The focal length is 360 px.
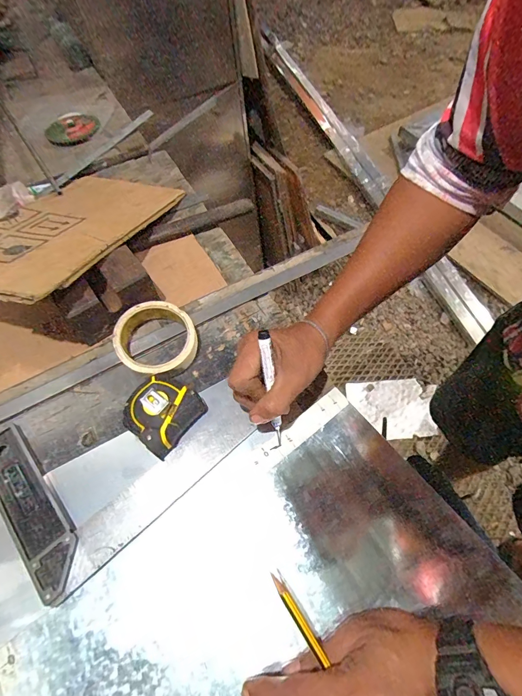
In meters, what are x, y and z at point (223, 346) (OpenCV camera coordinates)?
(-0.046, -0.002, 0.448)

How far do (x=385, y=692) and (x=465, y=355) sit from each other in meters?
1.29

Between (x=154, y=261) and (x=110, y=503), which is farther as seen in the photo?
(x=154, y=261)

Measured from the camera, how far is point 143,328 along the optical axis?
0.45 m

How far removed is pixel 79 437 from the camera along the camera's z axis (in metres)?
0.40

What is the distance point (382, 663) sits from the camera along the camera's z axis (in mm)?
254

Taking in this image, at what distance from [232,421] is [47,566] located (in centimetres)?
21.1

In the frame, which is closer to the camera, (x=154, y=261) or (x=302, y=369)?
(x=302, y=369)

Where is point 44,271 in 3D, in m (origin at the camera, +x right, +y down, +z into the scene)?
(-0.234, -0.082, 0.390)

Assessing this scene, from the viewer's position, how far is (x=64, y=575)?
32.4 cm

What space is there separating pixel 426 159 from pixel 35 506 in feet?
1.69

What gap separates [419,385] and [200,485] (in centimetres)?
109.0

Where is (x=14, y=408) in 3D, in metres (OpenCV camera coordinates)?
(-0.285, 0.070, 0.418)

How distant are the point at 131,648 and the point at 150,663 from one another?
19mm

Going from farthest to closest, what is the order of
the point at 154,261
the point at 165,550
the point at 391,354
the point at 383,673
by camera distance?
the point at 391,354
the point at 154,261
the point at 165,550
the point at 383,673

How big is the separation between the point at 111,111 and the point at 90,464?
67.9 cm

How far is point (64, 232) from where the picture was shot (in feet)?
1.51

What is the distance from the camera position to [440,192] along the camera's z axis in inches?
13.93

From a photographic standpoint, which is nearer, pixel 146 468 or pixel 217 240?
pixel 146 468

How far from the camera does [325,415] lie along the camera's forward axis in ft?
1.30

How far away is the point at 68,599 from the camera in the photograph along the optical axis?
31.6cm

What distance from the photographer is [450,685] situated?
0.23 meters

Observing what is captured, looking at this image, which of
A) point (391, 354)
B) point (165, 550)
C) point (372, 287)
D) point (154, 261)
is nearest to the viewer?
point (165, 550)
